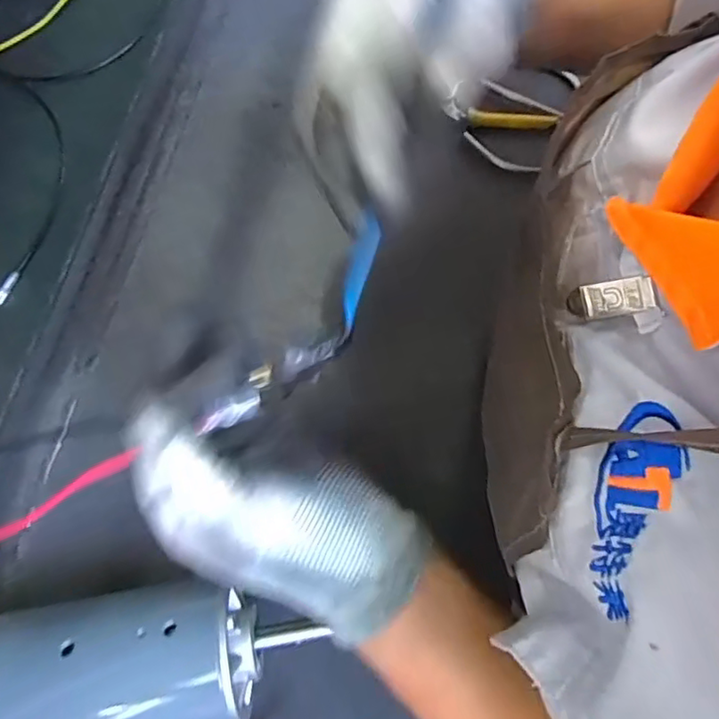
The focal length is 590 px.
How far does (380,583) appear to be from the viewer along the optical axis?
0.824 ft

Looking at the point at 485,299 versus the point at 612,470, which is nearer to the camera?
the point at 612,470

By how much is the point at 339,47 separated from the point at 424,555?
0.215 meters

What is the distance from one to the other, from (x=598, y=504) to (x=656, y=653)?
4.8cm

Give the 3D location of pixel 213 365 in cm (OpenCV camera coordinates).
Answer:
(-6.8, 0.2, 27.7)

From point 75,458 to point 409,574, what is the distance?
246 millimetres

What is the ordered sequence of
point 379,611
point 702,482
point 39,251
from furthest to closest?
point 39,251
point 379,611
point 702,482

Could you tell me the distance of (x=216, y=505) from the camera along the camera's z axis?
238 mm

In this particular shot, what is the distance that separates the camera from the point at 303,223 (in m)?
0.426

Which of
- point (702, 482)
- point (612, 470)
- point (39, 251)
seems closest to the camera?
point (702, 482)

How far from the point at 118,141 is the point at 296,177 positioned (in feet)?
0.450

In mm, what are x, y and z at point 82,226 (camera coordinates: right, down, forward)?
(-200, -97, 422)

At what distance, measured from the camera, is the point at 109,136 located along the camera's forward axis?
1.438 ft

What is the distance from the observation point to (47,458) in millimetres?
387

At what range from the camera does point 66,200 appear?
0.426 meters

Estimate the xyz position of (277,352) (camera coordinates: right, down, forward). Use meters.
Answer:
(-0.057, -0.006, 0.412)

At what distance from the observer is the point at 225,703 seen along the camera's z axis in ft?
1.015

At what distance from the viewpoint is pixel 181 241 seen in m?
0.421

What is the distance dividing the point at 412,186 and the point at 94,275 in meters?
0.287

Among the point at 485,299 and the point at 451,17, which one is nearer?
the point at 451,17

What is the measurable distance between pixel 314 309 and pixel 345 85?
0.696ft

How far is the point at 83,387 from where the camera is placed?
400mm

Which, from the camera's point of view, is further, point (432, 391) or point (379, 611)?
point (432, 391)
